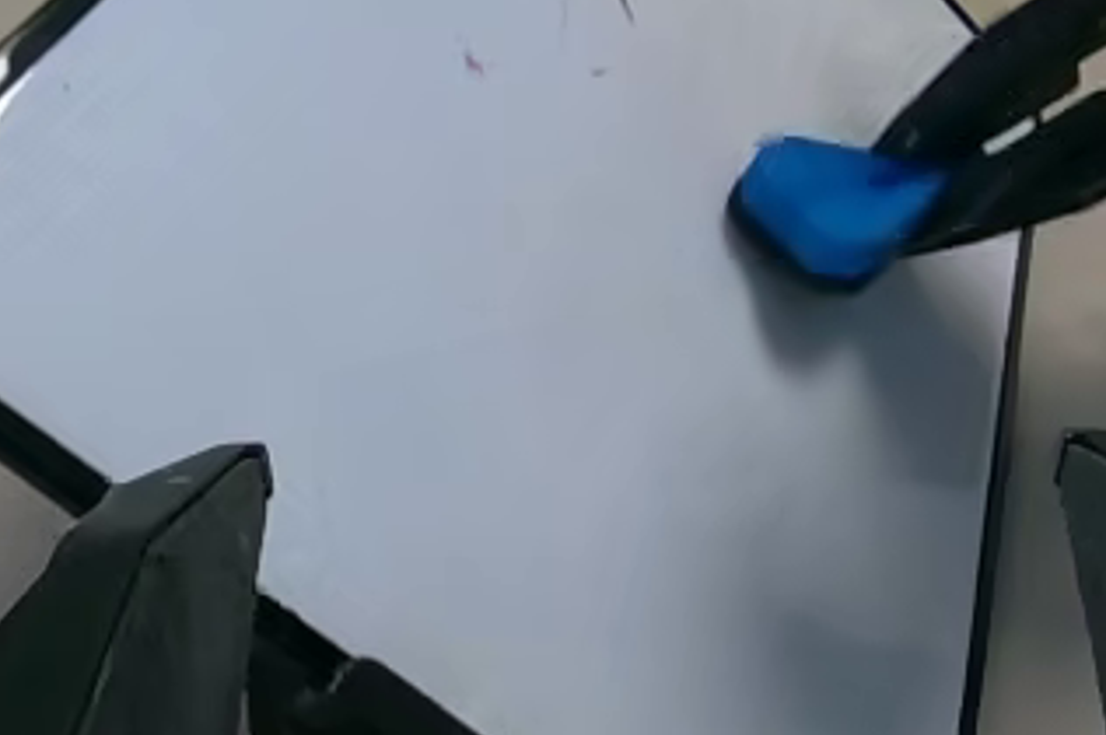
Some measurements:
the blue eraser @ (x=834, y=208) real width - 35 mm
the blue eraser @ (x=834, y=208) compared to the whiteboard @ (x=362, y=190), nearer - the whiteboard
